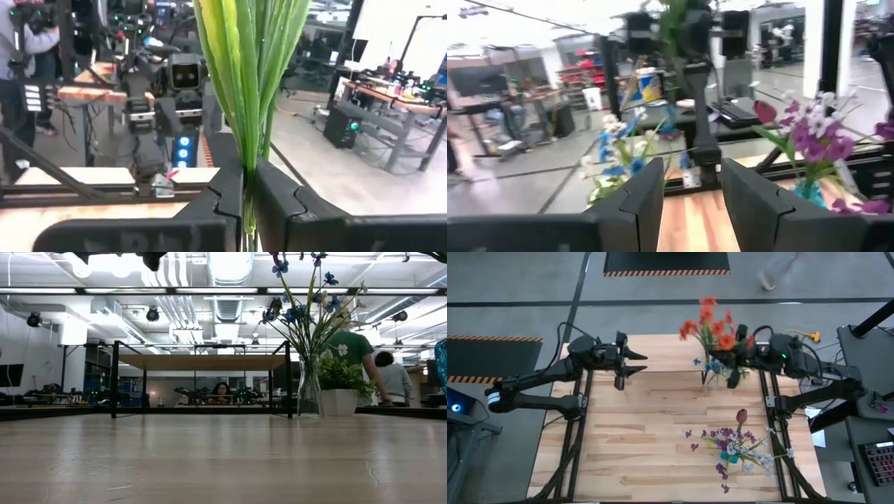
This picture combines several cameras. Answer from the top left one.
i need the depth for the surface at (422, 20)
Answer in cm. approx. 333.6 cm
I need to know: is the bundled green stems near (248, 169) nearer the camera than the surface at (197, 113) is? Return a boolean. true
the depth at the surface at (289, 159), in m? approx. 2.968 m
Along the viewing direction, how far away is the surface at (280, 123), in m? approx. 4.062 m
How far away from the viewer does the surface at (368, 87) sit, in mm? approx. 3369 mm
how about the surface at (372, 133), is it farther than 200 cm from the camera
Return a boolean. true
